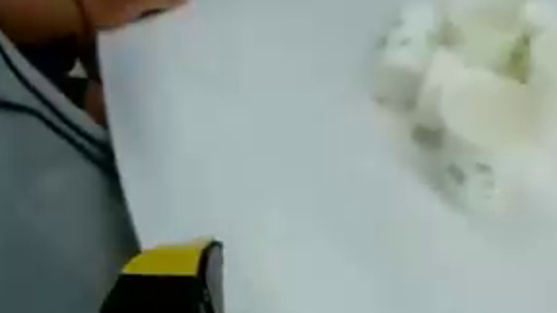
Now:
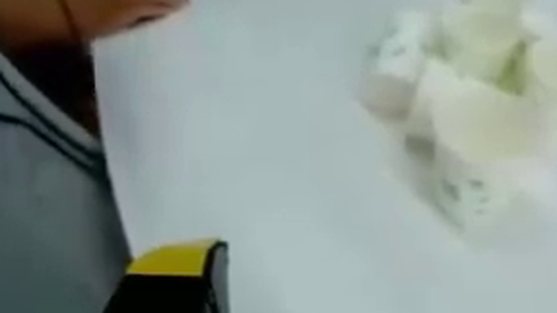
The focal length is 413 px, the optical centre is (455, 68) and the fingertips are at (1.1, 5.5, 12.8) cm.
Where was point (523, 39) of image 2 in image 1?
[526, 31]
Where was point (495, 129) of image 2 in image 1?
[500, 117]
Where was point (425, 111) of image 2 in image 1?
[432, 100]
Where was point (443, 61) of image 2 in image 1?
[449, 51]
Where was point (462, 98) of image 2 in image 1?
[468, 86]
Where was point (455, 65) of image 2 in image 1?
[461, 54]
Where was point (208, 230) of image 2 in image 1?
[206, 226]
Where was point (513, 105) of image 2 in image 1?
[518, 94]
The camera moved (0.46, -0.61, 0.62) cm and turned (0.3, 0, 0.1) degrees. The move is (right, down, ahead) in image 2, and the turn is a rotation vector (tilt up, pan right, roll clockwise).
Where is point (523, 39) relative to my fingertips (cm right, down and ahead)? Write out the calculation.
Same point in image 1: (526, 31)
Lens distortion: small
With the camera's turn undone = (526, 31) rotated by (-0.3, 0, -0.1) degrees = (526, 33)
Shift in y = 33 - 39 = -6 px, too small to triangulate
Estimated depth: about 35.4 cm
Right of the camera = (x - centre x) * depth / focal length = (523 - 455) * 35.4 / 413 = 5.8 cm
Down from the camera = (y - centre y) * depth / focal length = (39 - 68) * 35.4 / 413 = -2.5 cm
From the fingertips = (right, down, depth) - fingertips = (5.8, -2.5, 35.4) - (1.1, 5.5, 12.8) = (4.7, -8.0, 22.6) cm
Between the fingers? no
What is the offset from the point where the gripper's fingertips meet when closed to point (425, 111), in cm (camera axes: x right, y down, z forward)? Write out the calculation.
Same point in image 1: (432, 100)
Lens distortion: small
With the camera's turn undone = (432, 100) rotated by (-0.3, 0, -0.1) degrees = (432, 102)
Shift in y = 102 - 111 = -9 px, too small to triangulate
Estimated depth: about 31.3 cm
Right of the camera = (x - centre x) * depth / focal length = (425 - 455) * 31.3 / 413 = -2.3 cm
Down from the camera = (y - centre y) * depth / focal length = (111 - 68) * 31.3 / 413 = 3.3 cm
From the fingertips = (right, down, depth) - fingertips = (-2.3, 3.3, 31.3) - (1.1, 5.5, 12.8) = (-3.4, -2.2, 18.5) cm
Between the fingers? no
